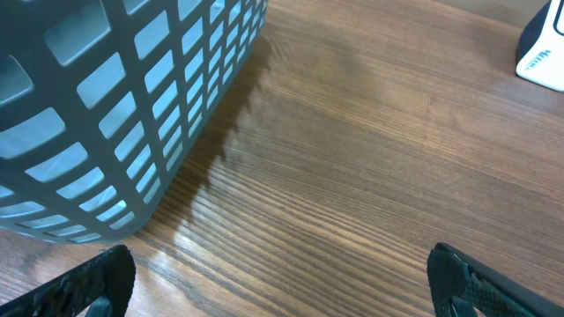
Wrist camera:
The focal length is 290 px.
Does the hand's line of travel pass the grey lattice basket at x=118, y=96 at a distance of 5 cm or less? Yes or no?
No
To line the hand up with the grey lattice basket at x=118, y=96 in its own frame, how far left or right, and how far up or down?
7.5 cm left, 4.0 cm up.
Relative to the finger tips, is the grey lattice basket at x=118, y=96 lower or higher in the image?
Higher.
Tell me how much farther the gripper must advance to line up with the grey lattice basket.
Approx. 6.0 cm.
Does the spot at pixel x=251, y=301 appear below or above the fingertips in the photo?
Below.
